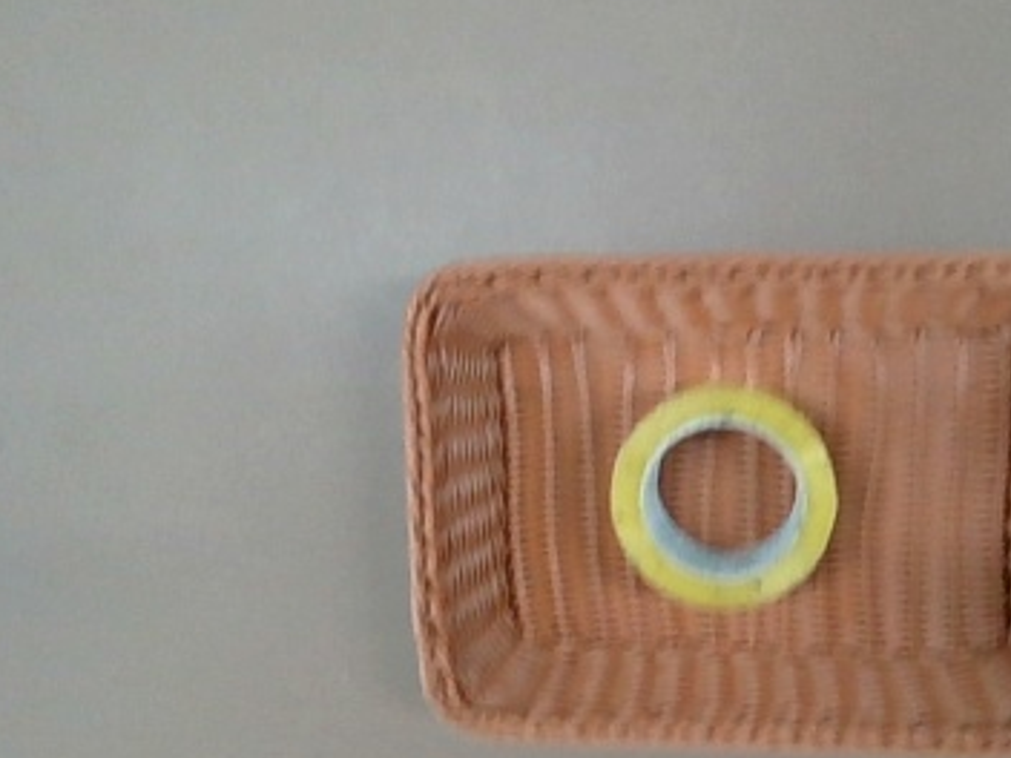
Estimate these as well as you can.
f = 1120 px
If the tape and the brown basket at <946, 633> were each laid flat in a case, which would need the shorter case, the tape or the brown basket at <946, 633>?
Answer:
the tape
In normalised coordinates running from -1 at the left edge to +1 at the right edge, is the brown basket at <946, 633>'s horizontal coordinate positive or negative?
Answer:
positive
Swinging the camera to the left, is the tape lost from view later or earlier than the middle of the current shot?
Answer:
earlier
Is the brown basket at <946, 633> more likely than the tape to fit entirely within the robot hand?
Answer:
no
